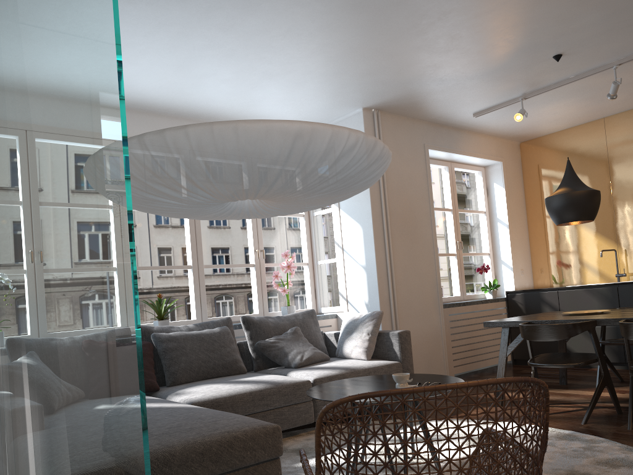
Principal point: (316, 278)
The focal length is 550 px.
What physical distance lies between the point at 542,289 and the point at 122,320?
6.07 meters

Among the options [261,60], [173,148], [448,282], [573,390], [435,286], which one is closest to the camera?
[173,148]

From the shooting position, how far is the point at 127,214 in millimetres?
828

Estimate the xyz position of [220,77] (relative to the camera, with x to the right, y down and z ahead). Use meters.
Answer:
(-0.76, -1.60, 4.33)

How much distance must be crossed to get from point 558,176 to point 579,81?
5.96ft

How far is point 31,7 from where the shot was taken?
1229 mm

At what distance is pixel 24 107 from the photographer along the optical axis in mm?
1314

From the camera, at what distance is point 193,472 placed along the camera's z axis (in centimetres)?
224

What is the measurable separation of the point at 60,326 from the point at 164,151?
1095 mm

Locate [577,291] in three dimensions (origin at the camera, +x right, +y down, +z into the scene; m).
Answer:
(2.82, 0.14, 5.91)

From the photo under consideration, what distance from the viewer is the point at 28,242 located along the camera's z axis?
4.39 feet

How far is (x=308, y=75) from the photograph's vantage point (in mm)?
4433

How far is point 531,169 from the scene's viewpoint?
23.0 feet

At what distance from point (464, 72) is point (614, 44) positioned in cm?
116

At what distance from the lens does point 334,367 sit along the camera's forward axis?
4.29 meters

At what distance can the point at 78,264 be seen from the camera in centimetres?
103

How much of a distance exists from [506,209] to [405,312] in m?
2.30

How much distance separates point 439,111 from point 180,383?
12.2 feet

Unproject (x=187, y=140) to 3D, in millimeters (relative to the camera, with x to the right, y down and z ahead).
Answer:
(-477, -513, 2025)

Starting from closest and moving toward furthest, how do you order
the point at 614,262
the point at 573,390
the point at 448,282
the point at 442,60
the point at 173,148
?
the point at 173,148, the point at 442,60, the point at 573,390, the point at 614,262, the point at 448,282

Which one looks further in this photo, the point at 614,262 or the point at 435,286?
the point at 614,262

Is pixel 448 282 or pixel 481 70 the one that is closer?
pixel 481 70

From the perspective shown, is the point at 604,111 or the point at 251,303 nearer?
the point at 604,111
